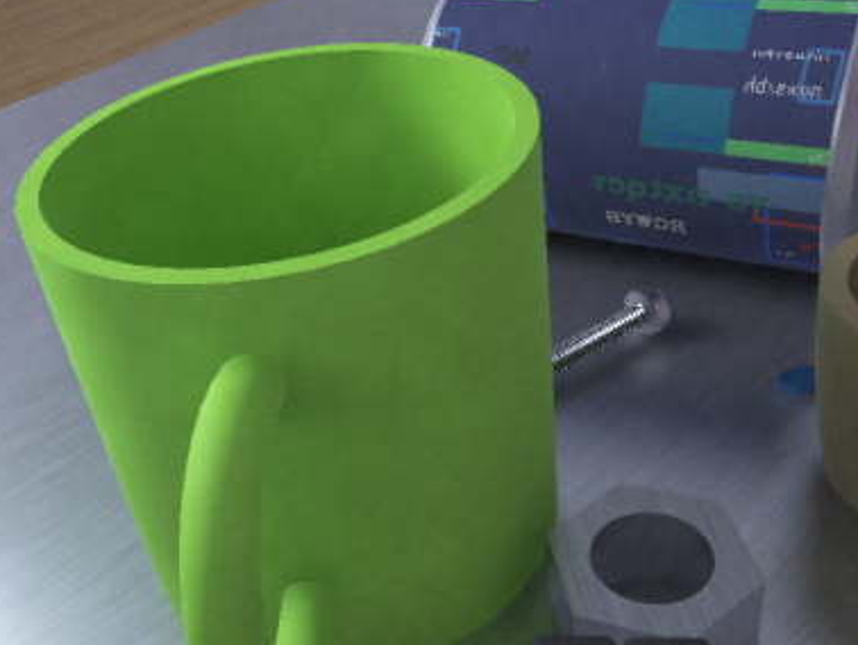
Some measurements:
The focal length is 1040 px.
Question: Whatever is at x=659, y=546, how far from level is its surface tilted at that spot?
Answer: 90 deg

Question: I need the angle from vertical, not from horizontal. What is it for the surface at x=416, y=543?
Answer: 0 deg

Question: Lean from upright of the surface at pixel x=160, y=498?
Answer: 1 deg

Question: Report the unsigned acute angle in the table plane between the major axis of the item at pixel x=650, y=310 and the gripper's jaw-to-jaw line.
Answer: 34 deg

